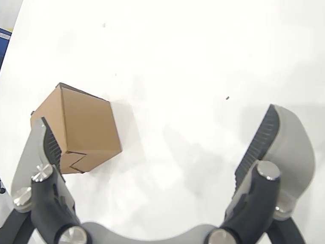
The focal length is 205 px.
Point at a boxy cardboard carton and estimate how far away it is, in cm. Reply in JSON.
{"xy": [84, 129], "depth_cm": 24.3}
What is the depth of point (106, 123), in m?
0.272
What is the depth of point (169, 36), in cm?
26.3
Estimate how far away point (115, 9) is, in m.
0.344
